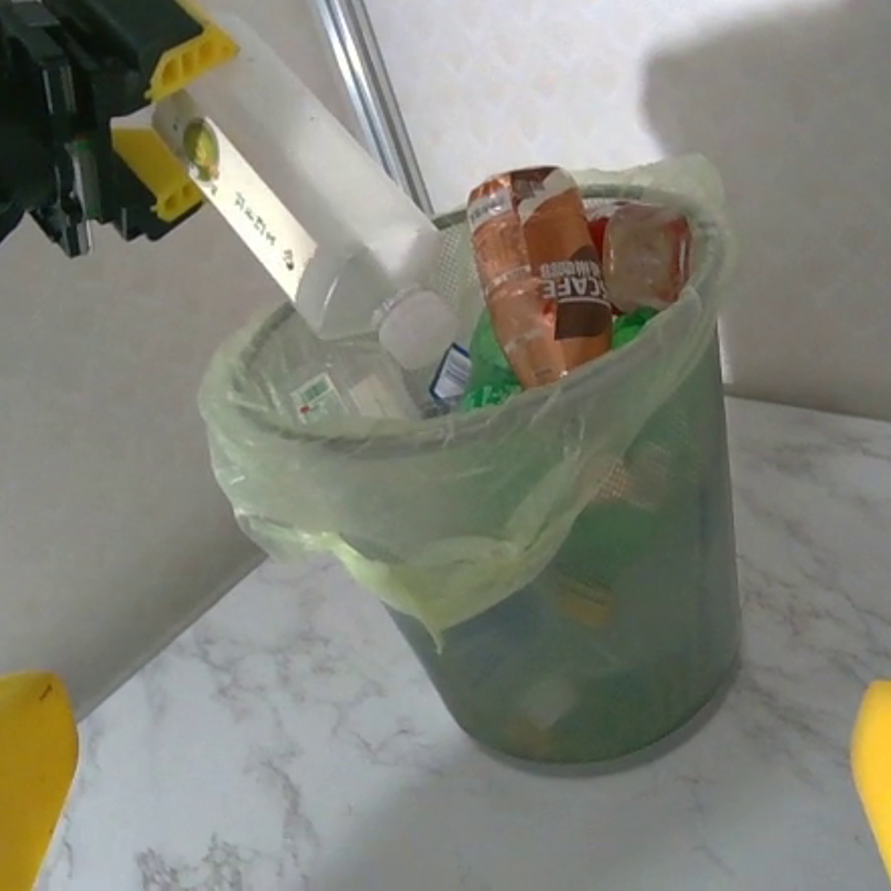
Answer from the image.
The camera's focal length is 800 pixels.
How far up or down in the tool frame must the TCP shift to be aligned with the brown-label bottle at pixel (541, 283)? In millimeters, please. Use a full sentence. The up/down move of the end effector in its own frame that lines it up with the brown-label bottle at pixel (541, 283) is 26 mm down.
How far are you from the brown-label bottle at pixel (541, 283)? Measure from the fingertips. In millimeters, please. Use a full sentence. The Euclidean distance from the gripper fingertips to the brown-label bottle at pixel (541, 283) is 290 mm.
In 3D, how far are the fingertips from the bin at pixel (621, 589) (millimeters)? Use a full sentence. From the end effector fingertips to the bin at pixel (621, 589) it is 313 mm.
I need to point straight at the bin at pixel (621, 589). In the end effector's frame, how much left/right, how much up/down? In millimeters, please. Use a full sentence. In the gripper frame, pointing the fingers straight at the bin at pixel (621, 589) calls for a shift of 77 mm right and 170 mm down.
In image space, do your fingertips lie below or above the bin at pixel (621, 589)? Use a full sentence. In the frame, the fingertips are below the bin at pixel (621, 589).
